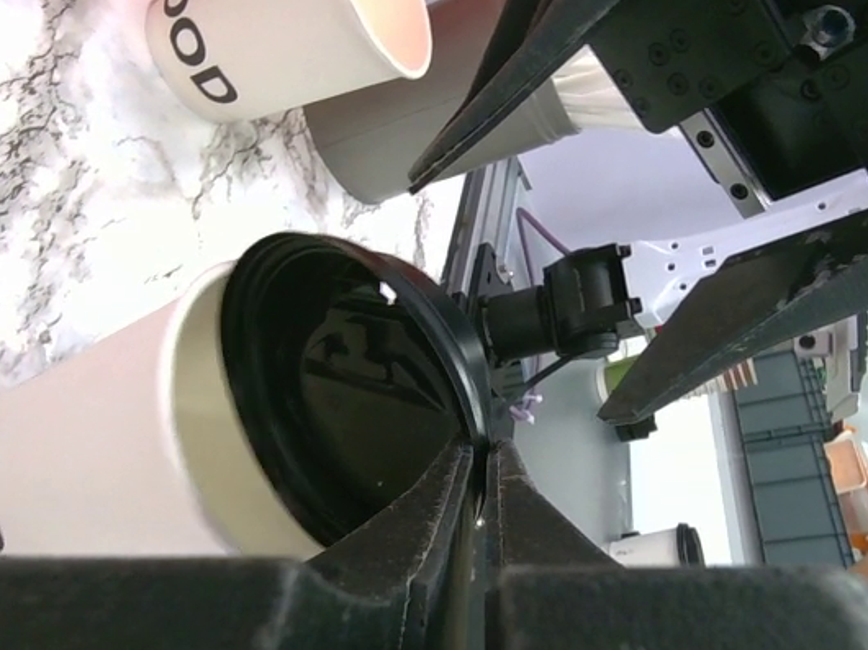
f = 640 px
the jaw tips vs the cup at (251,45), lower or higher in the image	lower
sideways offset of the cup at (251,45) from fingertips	left: 10.7 centimetres
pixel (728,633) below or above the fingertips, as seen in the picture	below
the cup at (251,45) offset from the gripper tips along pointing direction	20.8 centimetres
